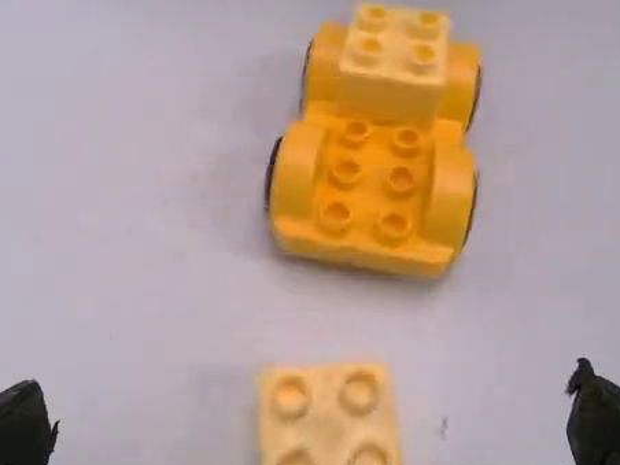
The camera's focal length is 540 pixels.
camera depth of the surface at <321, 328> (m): 0.158
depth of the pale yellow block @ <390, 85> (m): 0.159
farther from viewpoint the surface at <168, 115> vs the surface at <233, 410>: surface at <168, 115>
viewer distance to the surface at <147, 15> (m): 0.231
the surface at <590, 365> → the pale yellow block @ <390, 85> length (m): 0.099
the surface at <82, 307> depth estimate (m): 0.160
